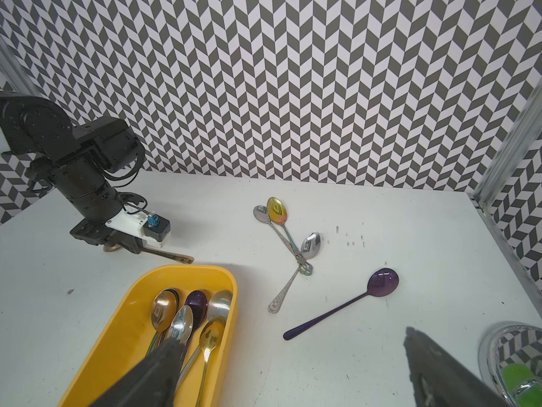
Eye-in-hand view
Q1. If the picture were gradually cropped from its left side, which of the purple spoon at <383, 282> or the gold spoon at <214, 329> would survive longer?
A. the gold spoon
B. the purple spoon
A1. B. the purple spoon

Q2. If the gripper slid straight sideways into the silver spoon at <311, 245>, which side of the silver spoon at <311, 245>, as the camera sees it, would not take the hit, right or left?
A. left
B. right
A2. B. right

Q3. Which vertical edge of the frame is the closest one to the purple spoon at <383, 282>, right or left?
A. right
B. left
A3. A. right

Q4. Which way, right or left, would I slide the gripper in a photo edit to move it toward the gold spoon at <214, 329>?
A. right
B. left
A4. B. left

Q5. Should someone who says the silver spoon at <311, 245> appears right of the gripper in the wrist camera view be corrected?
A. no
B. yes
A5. A. no

